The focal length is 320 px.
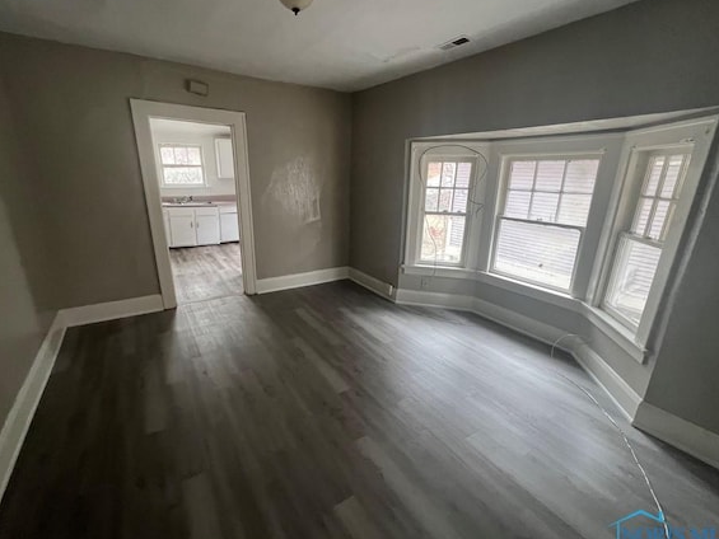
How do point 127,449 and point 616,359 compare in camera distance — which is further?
point 616,359

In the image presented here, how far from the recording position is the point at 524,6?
78.0 inches

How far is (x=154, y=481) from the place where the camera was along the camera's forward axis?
154 cm

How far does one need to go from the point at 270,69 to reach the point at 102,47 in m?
1.40

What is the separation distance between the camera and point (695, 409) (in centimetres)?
188

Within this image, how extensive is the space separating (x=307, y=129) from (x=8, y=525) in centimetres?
391

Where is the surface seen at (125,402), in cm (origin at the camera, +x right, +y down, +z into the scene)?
(-156, 88, 206)

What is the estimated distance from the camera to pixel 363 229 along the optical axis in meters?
4.34

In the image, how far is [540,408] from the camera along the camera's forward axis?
218 cm

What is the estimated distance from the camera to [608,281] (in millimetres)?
2576

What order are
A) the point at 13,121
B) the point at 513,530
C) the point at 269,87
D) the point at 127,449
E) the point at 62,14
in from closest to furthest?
the point at 513,530 < the point at 127,449 < the point at 62,14 < the point at 13,121 < the point at 269,87

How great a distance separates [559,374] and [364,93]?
359 cm

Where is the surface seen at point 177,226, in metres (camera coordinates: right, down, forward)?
(-3.52, -0.83, 5.97)

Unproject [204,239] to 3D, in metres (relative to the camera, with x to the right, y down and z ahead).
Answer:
(-3.16, -0.61, 6.31)

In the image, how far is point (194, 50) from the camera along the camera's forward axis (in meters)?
2.62

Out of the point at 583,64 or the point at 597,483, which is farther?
the point at 583,64

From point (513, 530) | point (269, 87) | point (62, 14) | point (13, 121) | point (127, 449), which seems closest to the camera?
point (513, 530)

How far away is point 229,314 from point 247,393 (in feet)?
4.63

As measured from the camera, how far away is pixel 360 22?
2139 millimetres

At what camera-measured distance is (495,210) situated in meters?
3.29

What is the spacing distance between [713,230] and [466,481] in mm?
1802

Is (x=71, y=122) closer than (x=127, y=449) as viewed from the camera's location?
No

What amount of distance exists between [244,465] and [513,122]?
10.0ft
